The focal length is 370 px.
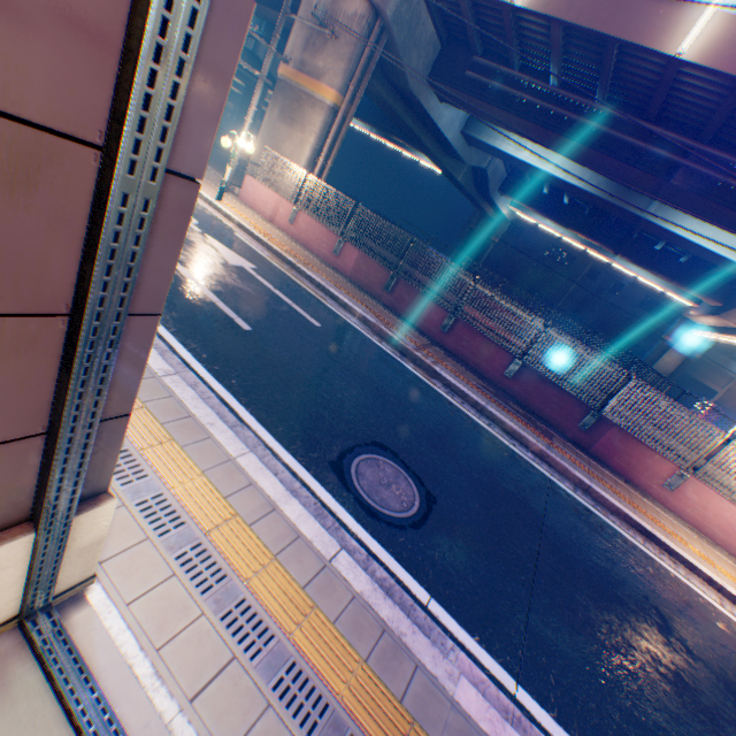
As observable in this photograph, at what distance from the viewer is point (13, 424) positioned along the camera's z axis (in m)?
1.37

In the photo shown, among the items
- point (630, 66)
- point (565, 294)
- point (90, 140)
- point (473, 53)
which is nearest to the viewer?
point (90, 140)

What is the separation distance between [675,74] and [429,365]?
11.1m

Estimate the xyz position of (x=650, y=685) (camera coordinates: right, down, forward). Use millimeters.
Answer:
(3303, 3720, 4305)

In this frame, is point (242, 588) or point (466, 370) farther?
point (466, 370)

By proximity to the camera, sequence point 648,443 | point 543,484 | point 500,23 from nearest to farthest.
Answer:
point 543,484 < point 648,443 < point 500,23

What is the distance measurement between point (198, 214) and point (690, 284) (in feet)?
101

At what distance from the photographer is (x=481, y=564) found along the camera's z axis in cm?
460

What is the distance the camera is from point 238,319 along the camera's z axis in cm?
682

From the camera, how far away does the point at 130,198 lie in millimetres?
1146

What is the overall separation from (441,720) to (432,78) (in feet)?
65.9

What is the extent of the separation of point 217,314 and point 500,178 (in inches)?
1202

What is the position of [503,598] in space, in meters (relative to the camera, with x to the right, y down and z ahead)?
(1.58, 2.69, 4.30)

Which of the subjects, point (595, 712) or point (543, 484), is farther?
point (543, 484)

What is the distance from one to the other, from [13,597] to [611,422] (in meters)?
11.3

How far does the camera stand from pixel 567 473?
26.7ft

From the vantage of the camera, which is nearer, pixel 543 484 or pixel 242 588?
pixel 242 588

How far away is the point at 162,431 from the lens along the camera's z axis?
3.58 metres

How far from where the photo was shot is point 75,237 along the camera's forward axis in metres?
1.15

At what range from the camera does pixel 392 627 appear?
3100 millimetres

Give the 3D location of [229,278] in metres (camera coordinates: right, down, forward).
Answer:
(-3.09, -1.99, 8.20)

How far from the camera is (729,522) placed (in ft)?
28.1

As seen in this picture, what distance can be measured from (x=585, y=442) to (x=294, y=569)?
9.26 m
